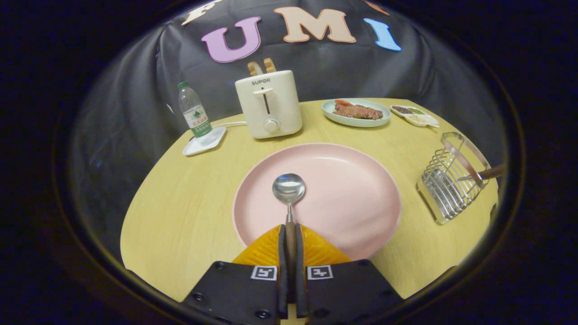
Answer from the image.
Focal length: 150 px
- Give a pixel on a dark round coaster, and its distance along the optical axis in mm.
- I can't tell, because I don't see any dark round coaster.
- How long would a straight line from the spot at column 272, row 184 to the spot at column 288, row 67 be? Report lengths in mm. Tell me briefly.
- Around 620mm.
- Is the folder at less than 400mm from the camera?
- I can't tell, because I don't see any folder.
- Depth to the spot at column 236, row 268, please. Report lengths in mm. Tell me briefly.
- The spot at column 236, row 268 sits about 60mm away.
